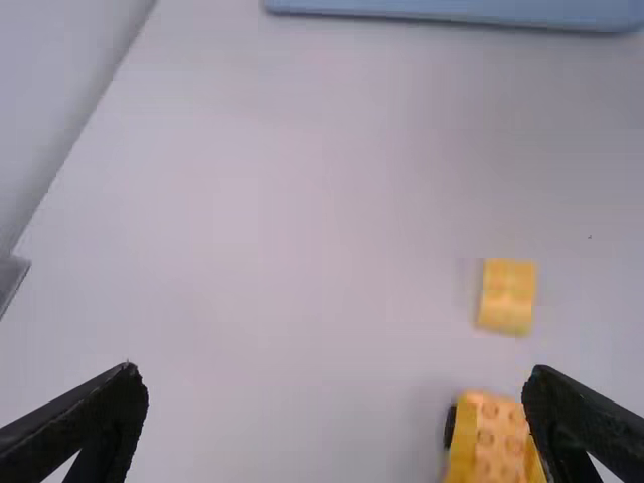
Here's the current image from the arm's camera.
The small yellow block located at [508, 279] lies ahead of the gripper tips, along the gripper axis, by 15.4 cm.
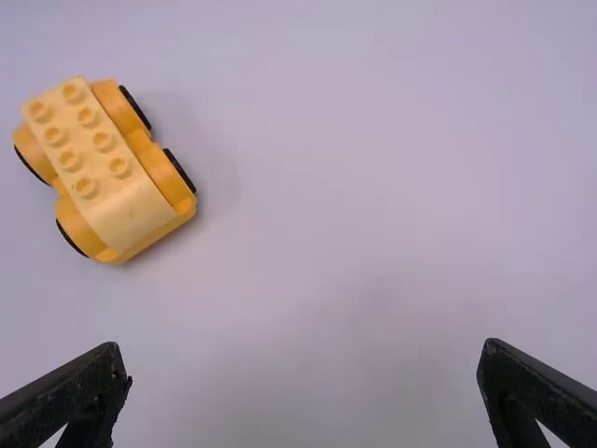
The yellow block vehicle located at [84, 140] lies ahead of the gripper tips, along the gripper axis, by 9.1 cm.
